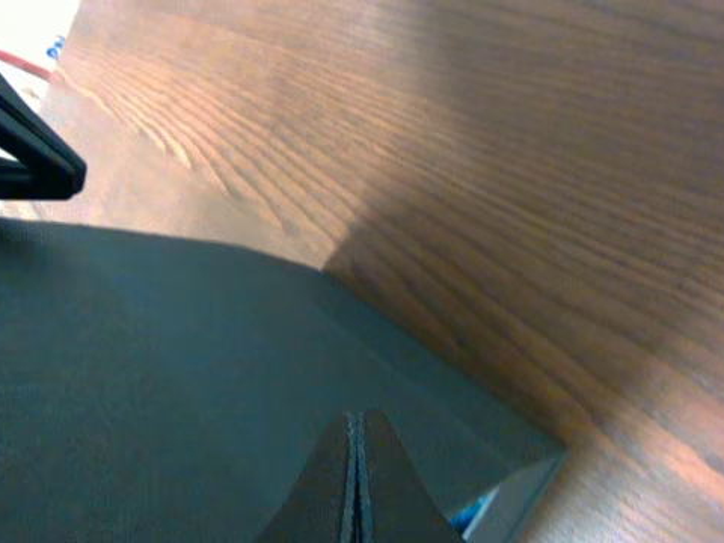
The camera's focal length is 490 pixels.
**Question:** What is the depth value of the spot at pixel column 595, row 145?
**Answer:** about 0.266 metres

**Question:** Compare the spot at pixel column 365, row 429 with the spot at pixel column 184, row 395: which one is closer to the camera?
**Answer:** the spot at pixel column 365, row 429

**Question:** The spot at pixel column 246, row 309 closer than 0.11 metres to the lens? Yes or no?
**Answer:** no

